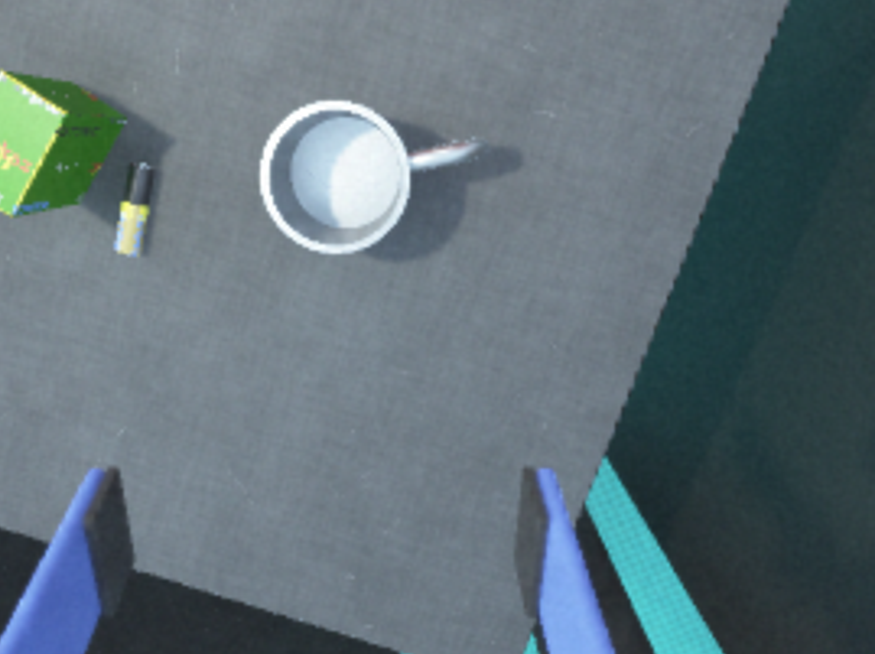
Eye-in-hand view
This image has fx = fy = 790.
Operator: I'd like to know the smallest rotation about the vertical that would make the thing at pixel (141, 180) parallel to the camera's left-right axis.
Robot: 75 degrees
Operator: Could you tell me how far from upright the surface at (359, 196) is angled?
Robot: 90 degrees
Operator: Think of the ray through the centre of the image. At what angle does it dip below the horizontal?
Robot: 77 degrees
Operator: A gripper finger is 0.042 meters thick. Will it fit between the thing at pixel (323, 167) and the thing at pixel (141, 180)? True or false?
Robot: true
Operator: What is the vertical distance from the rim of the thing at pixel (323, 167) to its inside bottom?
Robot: 0.057 meters
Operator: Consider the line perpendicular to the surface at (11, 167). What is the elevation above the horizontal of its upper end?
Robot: 89 degrees
